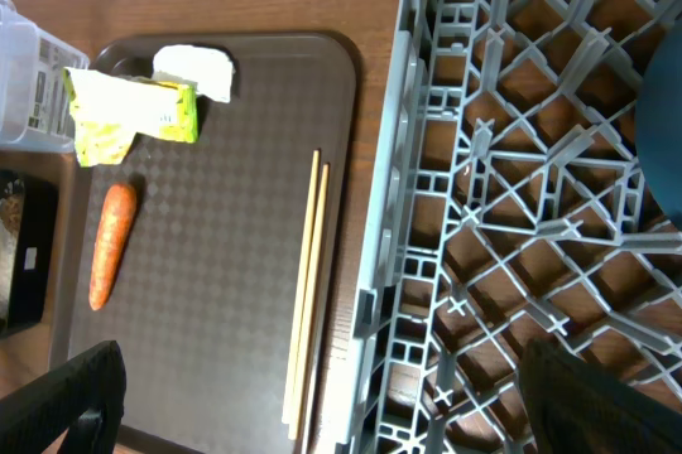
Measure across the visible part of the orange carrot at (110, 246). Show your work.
Real size: about 13.3 cm
Opposite edges: (97, 309), (124, 184)
Apparent size = sqrt((124 - 97)^2 + (309 - 184)^2) = 128 px
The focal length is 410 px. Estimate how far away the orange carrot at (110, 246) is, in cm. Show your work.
Depth = focal length * real size / apparent size = 410 * 13.3 / 128 = 42.6 cm
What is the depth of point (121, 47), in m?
0.429
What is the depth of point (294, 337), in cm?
35.8
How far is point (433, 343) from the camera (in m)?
0.317
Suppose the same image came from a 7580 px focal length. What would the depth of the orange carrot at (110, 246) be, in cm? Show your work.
Depth = focal length * real size / apparent size = 7580 * 13.3 / 128 = 787.6 cm
